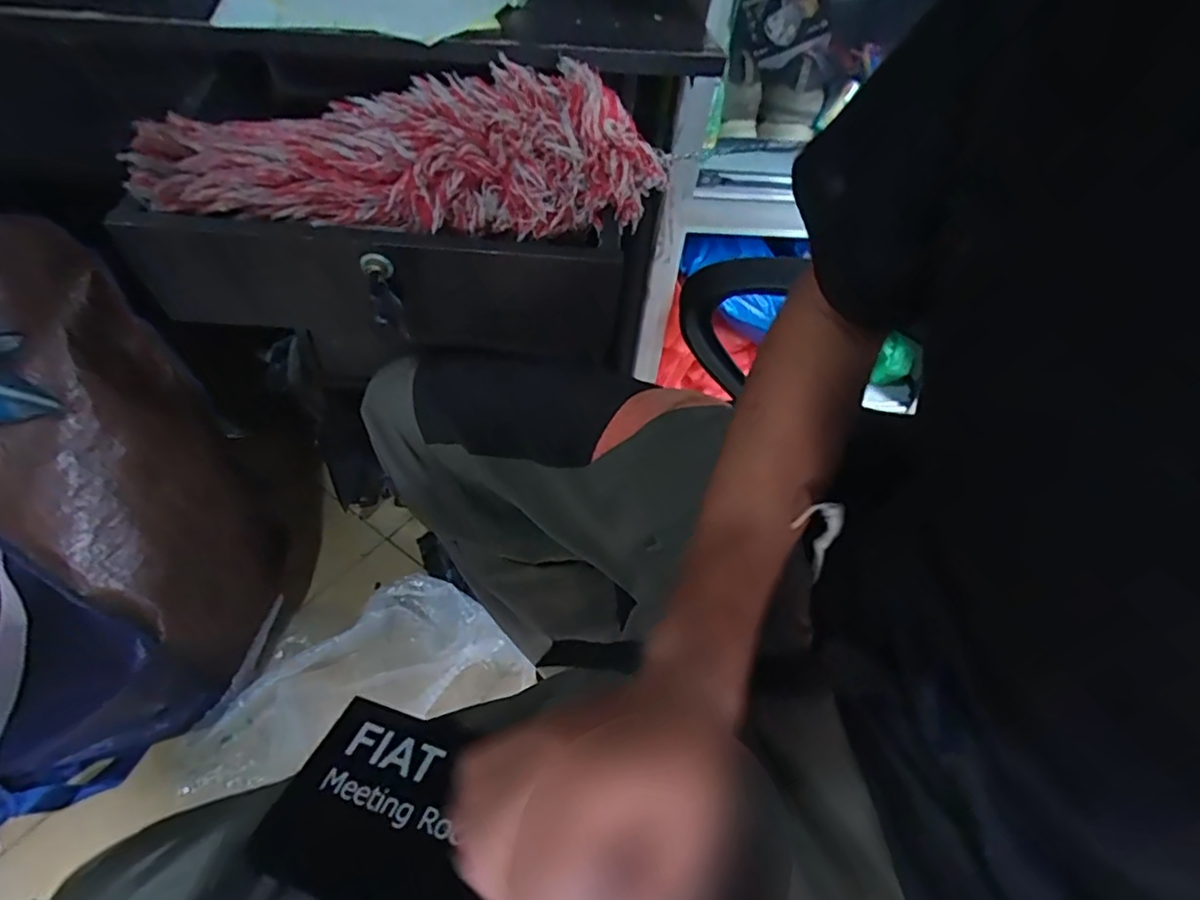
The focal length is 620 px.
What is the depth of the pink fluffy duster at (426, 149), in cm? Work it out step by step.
Endpoints: (119, 156), (659, 156)
Actual size ~ 37.2 cm
Apparent size = 659 - 119 = 540 px
Depth = focal length * actual size / apparent size = 620 * 37.2 / 540 = 42.7 cm
